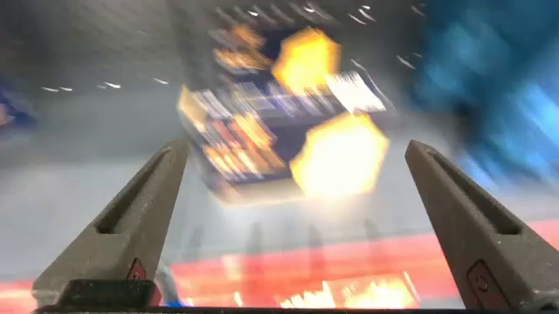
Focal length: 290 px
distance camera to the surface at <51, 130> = 377 millimeters
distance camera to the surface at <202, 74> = 400 millimeters
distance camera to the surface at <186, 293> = 254 millimeters
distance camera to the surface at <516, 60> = 272 millimeters
